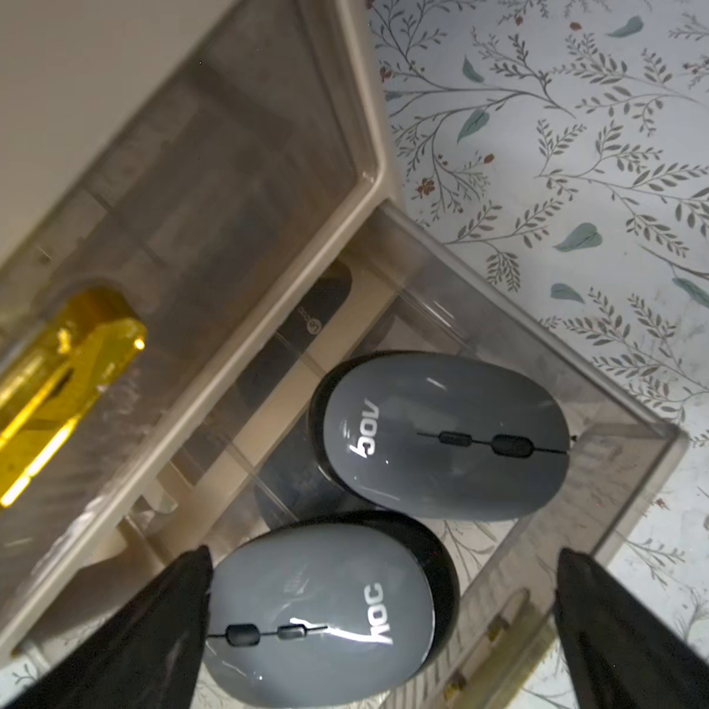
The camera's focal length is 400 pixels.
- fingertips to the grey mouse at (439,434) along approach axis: 0.062 metres
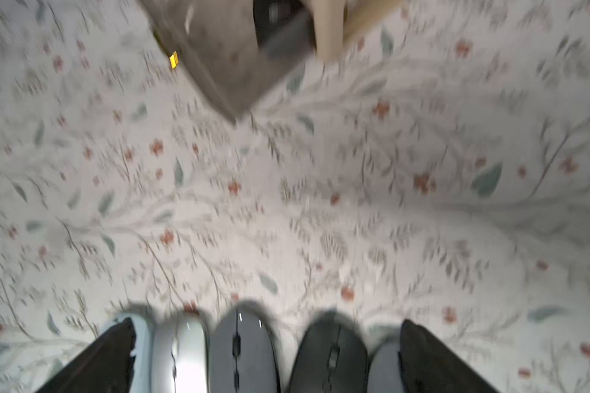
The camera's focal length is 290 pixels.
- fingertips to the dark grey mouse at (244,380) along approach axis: 0.083 metres
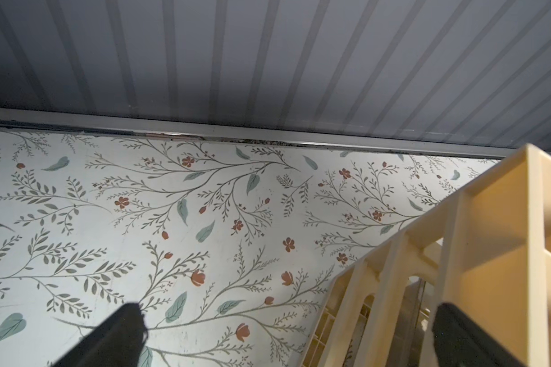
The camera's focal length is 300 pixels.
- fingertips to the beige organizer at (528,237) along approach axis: 0.046 metres
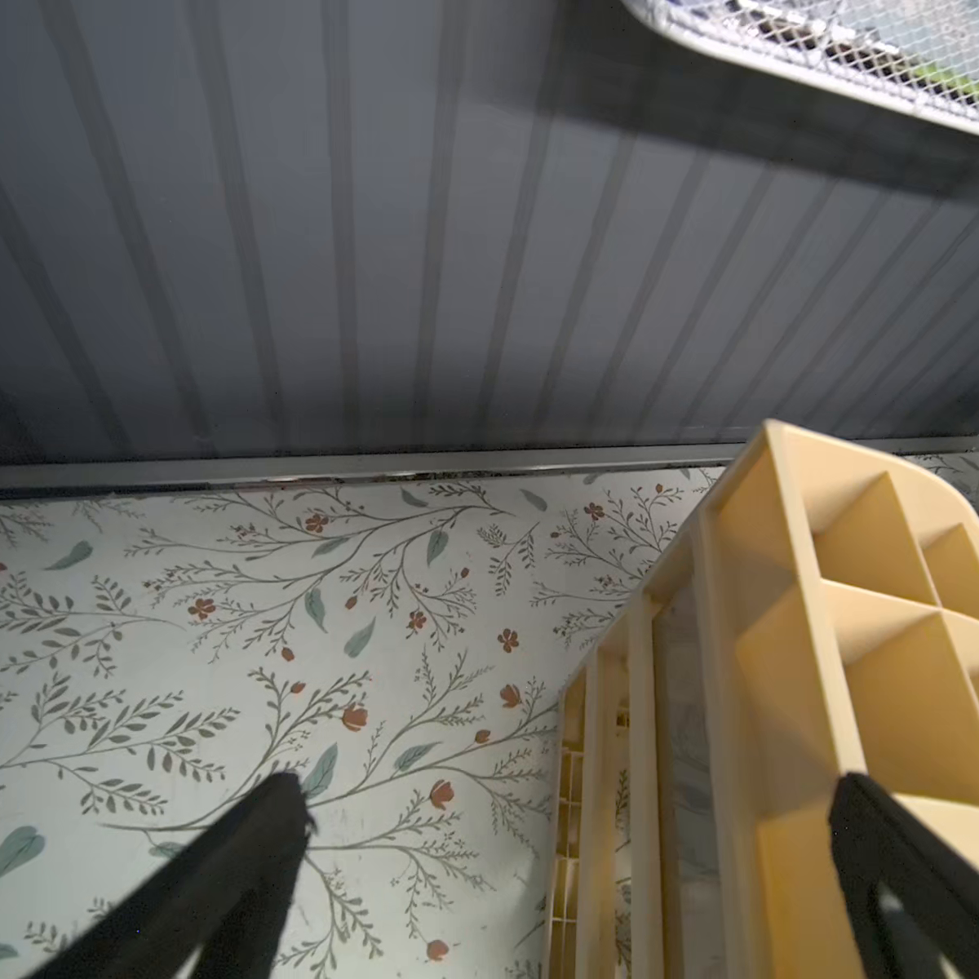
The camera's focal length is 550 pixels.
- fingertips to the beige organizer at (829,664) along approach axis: 0.044 metres
